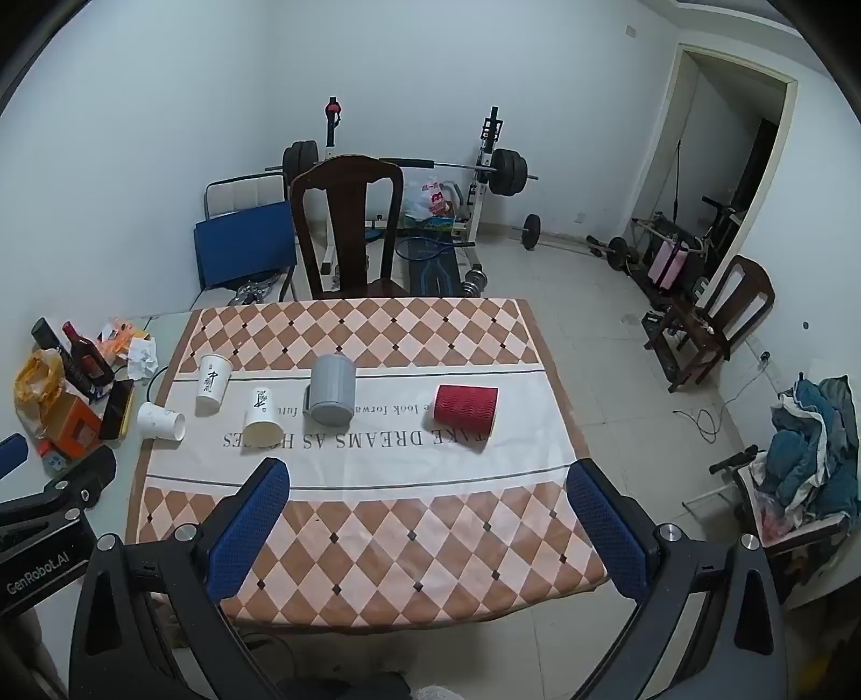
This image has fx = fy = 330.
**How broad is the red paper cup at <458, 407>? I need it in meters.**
0.106 m

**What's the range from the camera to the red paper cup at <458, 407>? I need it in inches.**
22.2 in

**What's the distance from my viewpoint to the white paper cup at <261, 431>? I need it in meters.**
0.510 m

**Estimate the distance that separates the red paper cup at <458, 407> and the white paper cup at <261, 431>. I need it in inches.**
13.5 in

